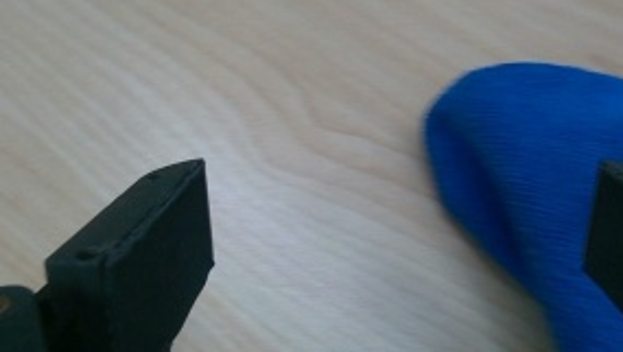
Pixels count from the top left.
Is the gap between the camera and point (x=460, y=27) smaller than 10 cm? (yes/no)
No
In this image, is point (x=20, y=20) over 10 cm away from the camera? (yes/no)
Yes
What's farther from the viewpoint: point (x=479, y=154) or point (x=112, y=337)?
Point (x=479, y=154) is further away.
